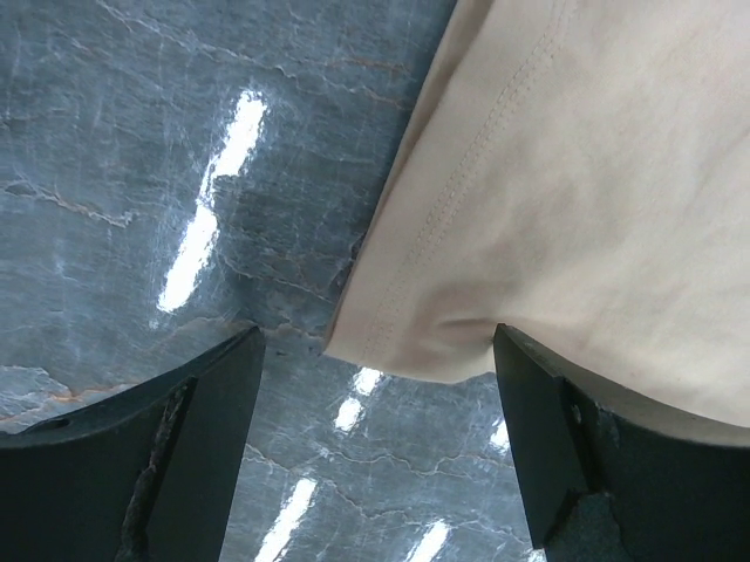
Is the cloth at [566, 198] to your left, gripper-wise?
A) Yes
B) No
B)

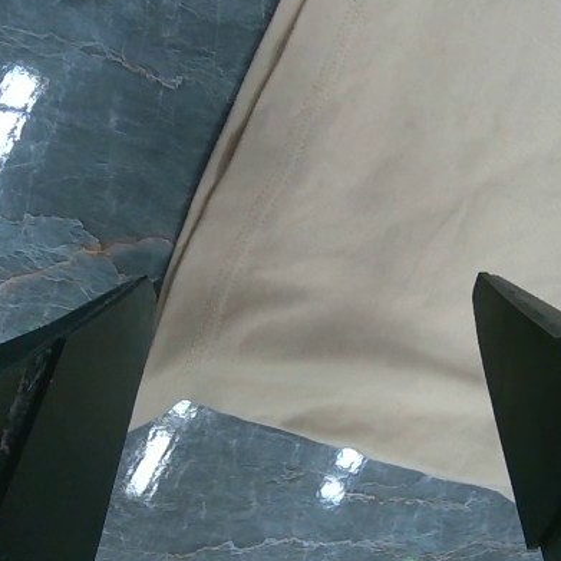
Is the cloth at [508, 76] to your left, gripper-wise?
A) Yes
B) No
B)

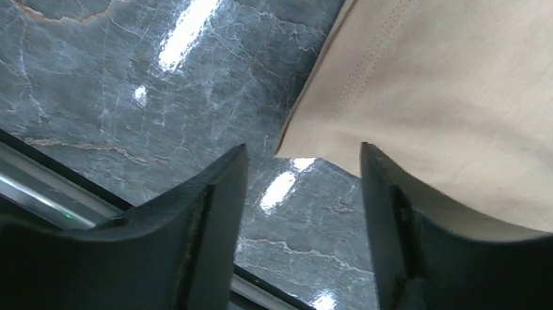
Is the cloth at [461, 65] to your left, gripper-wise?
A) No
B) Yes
A)

